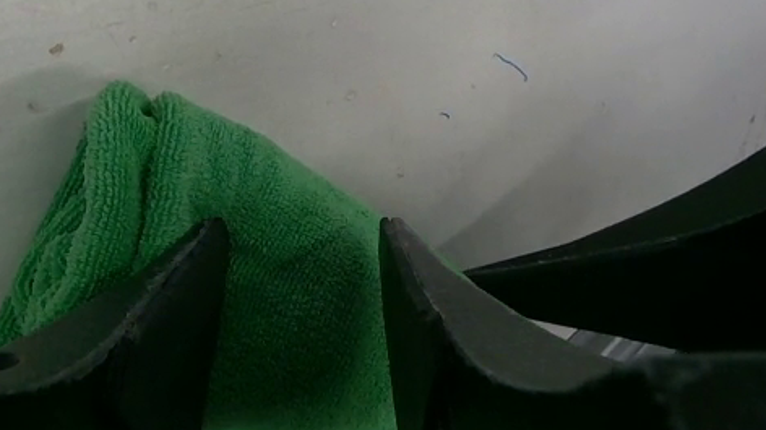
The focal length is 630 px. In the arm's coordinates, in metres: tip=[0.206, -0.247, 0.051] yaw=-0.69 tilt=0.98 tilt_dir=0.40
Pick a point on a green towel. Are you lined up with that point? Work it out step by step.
Green towel: pixel (299, 429)
Going straight down, the gripper lands at: (291, 226)
Gap right in the image ~ 0.004 m
Gap up in the image ~ -0.052 m
Image right, in the arm's axes = (cos(yaw), sin(yaw)) = (cos(-0.69), sin(-0.69)) = (0.771, -0.637)
Image up, in the arm's axes = (-sin(yaw), cos(yaw)) = (0.637, 0.771)
Move = gap right * image right + gap up * image up = 0.004 * (0.771, -0.637) + (-0.052) * (0.637, 0.771) = (-0.030, -0.043) m
Target = tip + move = (0.206, -0.247) + (-0.030, -0.043) = (0.176, -0.290) m
Length of the move = sqrt((-0.030)**2 + (-0.043)**2) = 0.052 m
Lined up (within 0.02 m)? 0.052 >= 0.02, so no
